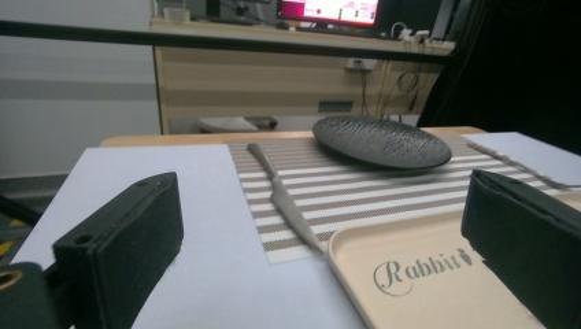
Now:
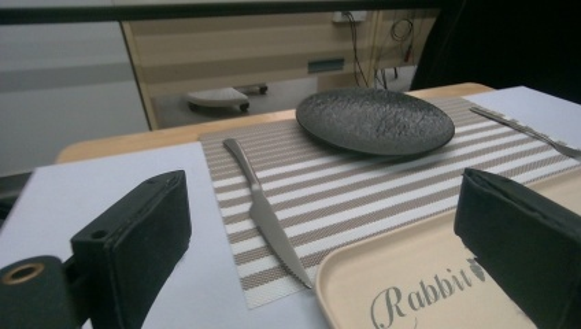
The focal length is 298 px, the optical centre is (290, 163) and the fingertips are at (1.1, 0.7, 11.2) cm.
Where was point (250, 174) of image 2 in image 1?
[271, 170]
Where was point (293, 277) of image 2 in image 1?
[309, 246]
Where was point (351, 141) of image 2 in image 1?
[360, 155]
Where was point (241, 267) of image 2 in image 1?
[263, 236]
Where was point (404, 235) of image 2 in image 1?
[405, 225]
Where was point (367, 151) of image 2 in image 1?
[375, 162]
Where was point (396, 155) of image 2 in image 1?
[400, 169]
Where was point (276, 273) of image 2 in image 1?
[293, 242]
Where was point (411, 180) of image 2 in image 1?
[412, 190]
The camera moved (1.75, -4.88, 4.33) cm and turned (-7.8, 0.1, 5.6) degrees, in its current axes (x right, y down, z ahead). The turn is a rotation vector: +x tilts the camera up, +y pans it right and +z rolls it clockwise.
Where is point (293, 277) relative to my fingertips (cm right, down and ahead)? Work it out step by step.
Match in image 1: (309, 246)
Lens distortion: small
With the camera's turn undone = (309, 246) rotated by (7.8, -0.1, -5.6) degrees = (314, 202)
Shift in y = 202 − 277 = -75 px
Pixels from centre = 202 − 163 = 39 px
Depth = (focal length × move down − pixels from centre × move ahead) ÷ shift = (298 × (-4.88) − 39 × 4.33) ÷ (-75) = (-1454.24 − 168.87) ÷ (-75) = -1623.11 ÷ (-75) = 21.6 cm
Right of the camera = (x − centre x) × depth ÷ focal length = (293 − 290) × 21.6 ÷ 298 = 0.2 cm
Down from the camera = (y − centre y) × depth ÷ focal length = (277 − 163) × 21.6 ÷ 298 = 8.3 cm
From the fingertips = (right, down, depth) − fingertips = (0.2, 8.3, 21.6) − (1.1, 0.7, 11.2) = (-0.9, 7.6, 10.4) cm
Between the fingers? no
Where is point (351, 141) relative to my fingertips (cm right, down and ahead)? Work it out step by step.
Match in image 1: (360, 155)
Lens distortion: small
With the camera's turn undone = (360, 155) rotated by (7.8, -0.1, -5.6) degrees = (357, 107)
Shift in y = 107 − 141 = -34 px
Pixels from centre = 107 − 163 = -56 px
Depth = (focal length × move down − pixels from centre × move ahead) ÷ shift = (298 × (-4.88) − (-56) × 4.33) ÷ (-34) = (-1454.24 − (-242.48)) ÷ (-34) = -1211.76 ÷ (-34) = 35.6 cm
Right of the camera = (x − centre x) × depth ÷ focal length = (351 − 290) × 35.6 ÷ 298 = 7.3 cm
Down from the camera = (y − centre y) × depth ÷ focal length = (141 − 163) × 35.6 ÷ 298 = -2.6 cm
From the fingertips = (right, down, depth) − fingertips = (7.3, -2.6, 35.6) − (1.1, 0.7, 11.2) = (6.2, -3.3, 24.4) cm
Between the fingers? no
